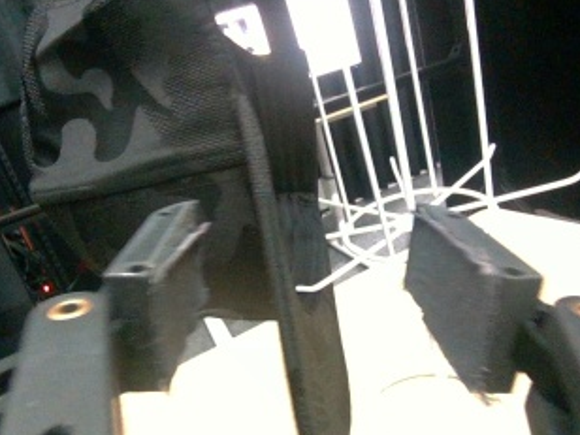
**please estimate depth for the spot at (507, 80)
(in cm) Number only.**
111.8

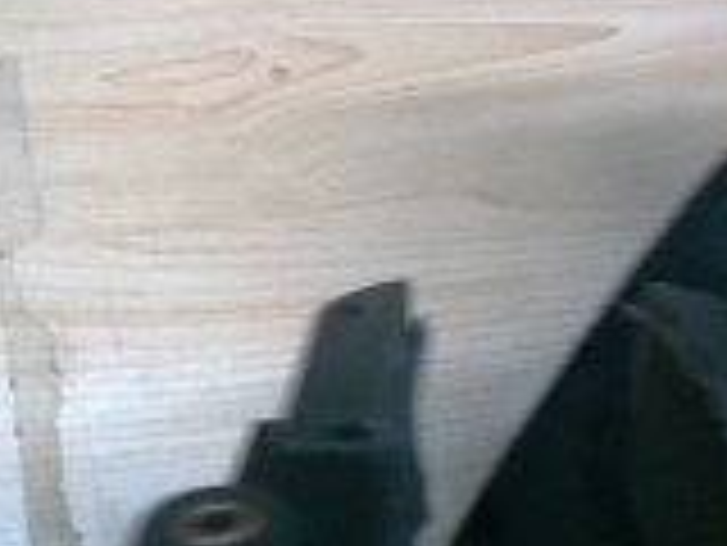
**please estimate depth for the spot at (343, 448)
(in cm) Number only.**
7.7

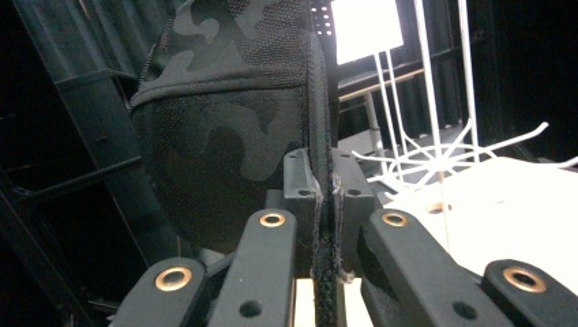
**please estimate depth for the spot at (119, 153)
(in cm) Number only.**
126.8

